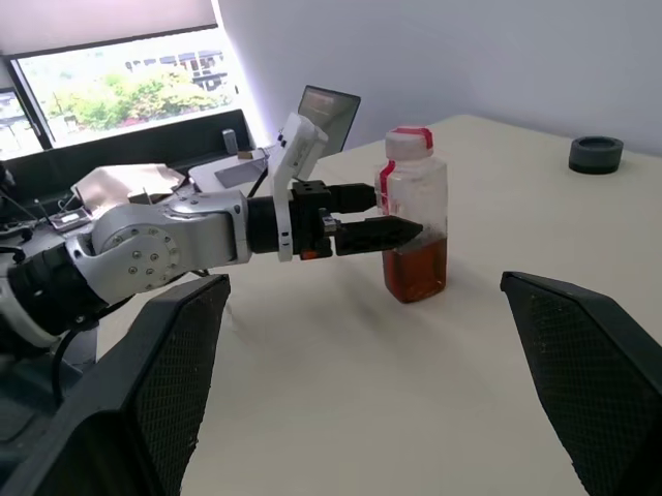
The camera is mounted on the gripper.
closer to camera: the spot at pixel column 422, row 174 or the spot at pixel column 65, row 416? Tell me briefly.

Should be the spot at pixel column 65, row 416.

Let me know the depth of the spot at pixel column 505, row 290. [m] Answer in a sentence.

I'd estimate 0.103m.

Estimate the camera's range to the spot at pixel column 359, row 203. [m] Answer in a sentence.

It's roughly 0.369m from the lens.

Between the spot at pixel column 234, row 163 and the spot at pixel column 403, row 174, which is nearer the lens? Answer in a sentence.

The spot at pixel column 403, row 174 is closer.

How much distance separates the camera from the spot at pixel column 219, row 242? [m] Tell me briefly.

Roughly 0.315m from the viewpoint.

Not the pixel distance, the real one: how far is the spot at pixel column 403, row 174 from the spot at pixel column 219, row 242? [m] Answer in a sentence.

My estimate is 0.155m.

Give the 3D distance separating the spot at pixel column 359, row 203 and the spot at pixel column 234, row 163. [m] Tell me briefly.

Close to 0.717m.

Please compute the straight-line distance between the spot at pixel column 65, row 416 and the spot at pixel column 422, row 174. [m] Answer in a sentence.

I get 0.303m.

